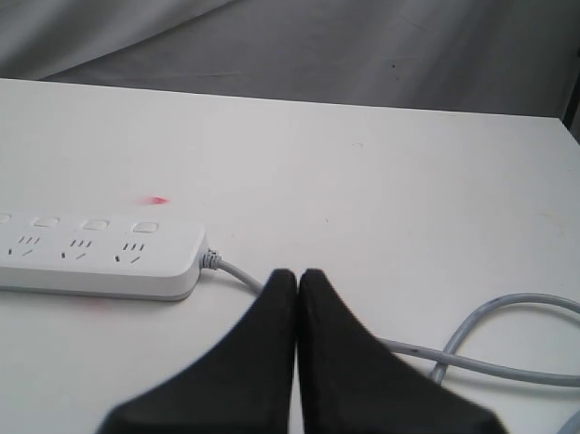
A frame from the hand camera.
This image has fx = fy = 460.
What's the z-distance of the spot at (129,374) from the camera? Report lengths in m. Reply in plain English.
Roughly 0.307 m.

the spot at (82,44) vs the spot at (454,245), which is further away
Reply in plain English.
The spot at (82,44), it's more distant.

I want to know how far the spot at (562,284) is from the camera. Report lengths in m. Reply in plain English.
0.384 m from the camera.

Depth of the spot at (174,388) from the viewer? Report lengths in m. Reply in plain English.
Estimated at 0.063 m.

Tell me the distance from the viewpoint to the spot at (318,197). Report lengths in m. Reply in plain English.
0.478 m, roughly.

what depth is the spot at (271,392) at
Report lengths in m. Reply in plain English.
About 0.063 m from the camera.

